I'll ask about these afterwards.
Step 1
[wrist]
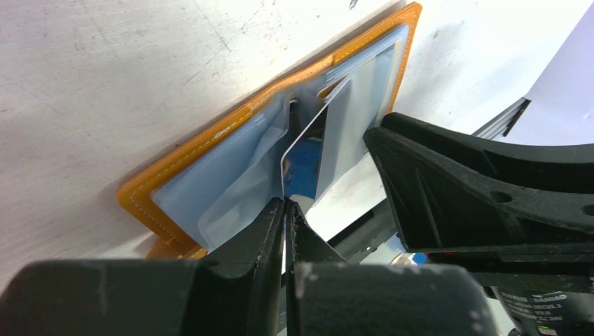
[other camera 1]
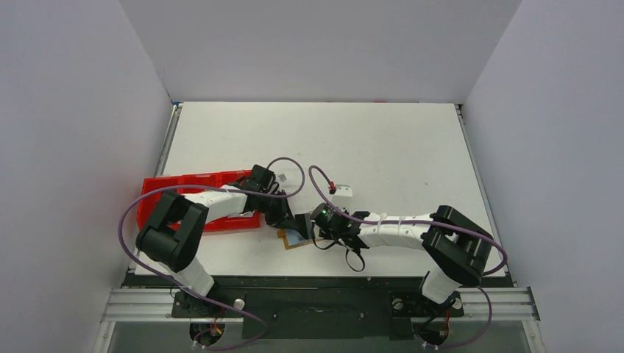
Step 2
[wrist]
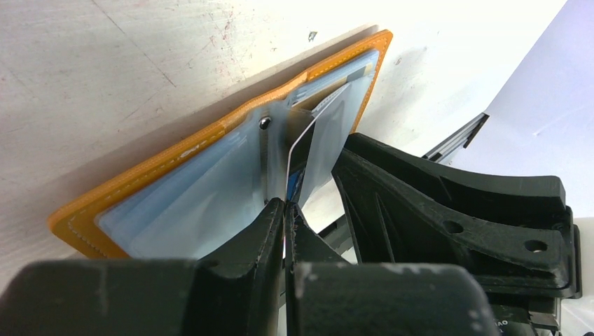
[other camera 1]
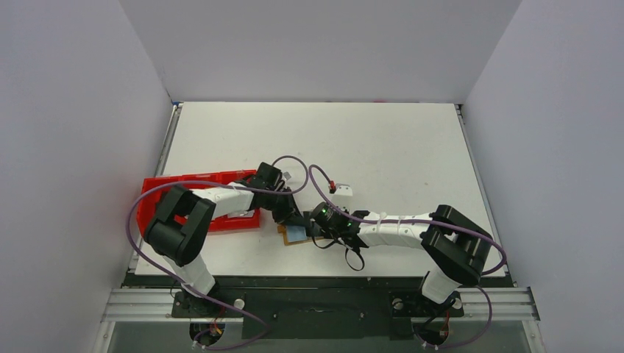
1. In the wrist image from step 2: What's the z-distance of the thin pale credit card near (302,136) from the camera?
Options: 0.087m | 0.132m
0.132m
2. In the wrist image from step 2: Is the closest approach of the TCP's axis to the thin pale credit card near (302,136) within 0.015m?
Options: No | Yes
No
